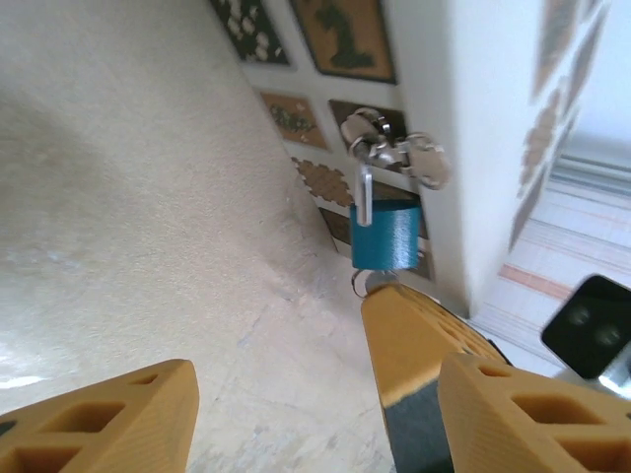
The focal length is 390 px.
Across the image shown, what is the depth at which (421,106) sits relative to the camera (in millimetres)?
96

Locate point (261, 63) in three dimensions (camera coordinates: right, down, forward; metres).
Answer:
(-0.016, -0.057, 0.127)

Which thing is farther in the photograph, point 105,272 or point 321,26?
point 105,272

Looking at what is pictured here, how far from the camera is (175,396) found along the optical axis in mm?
82

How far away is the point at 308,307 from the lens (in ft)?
0.764

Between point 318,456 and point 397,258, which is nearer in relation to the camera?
point 397,258

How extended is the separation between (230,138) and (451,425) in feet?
0.384

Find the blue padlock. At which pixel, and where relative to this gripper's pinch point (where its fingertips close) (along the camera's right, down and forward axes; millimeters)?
[385, 235], offset (26, -34, 44)

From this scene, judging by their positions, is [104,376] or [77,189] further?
[104,376]

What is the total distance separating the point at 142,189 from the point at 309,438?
256 mm

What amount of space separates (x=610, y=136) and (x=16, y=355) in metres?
0.921

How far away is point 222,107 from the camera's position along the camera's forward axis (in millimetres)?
138

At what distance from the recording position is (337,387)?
0.312 m

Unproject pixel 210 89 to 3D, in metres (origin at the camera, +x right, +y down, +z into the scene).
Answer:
(-0.035, -0.050, 0.132)

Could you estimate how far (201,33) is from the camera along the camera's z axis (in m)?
0.122

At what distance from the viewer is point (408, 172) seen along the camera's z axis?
0.121 m

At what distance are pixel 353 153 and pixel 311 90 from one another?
2.4cm

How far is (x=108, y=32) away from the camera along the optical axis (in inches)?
4.04
